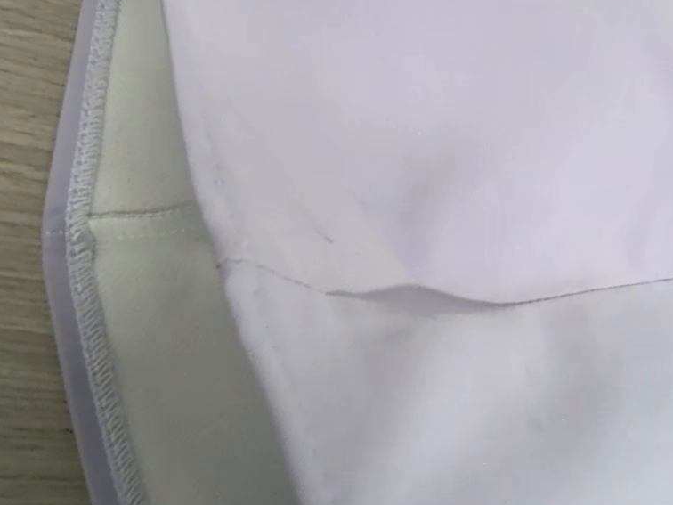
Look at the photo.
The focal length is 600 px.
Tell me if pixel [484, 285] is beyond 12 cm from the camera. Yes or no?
Yes.
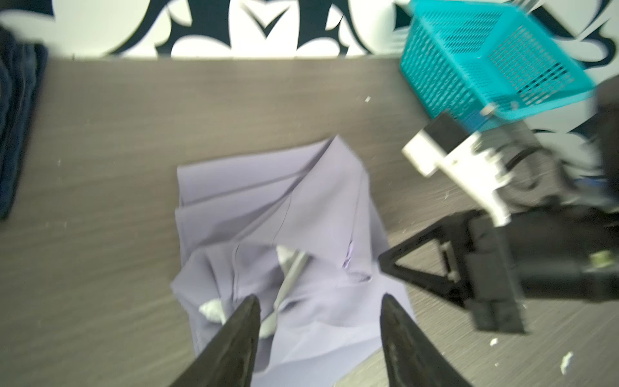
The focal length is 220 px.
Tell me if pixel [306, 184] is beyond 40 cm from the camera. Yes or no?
No.
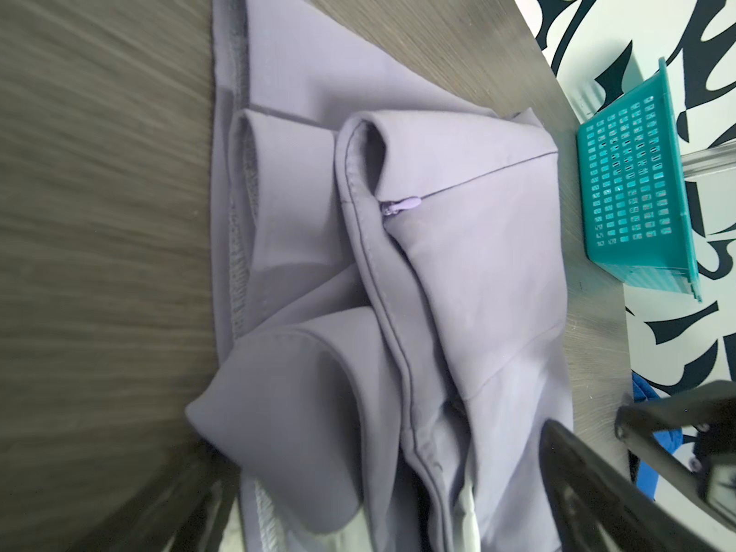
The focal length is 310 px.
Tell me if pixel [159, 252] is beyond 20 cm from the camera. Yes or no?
No.
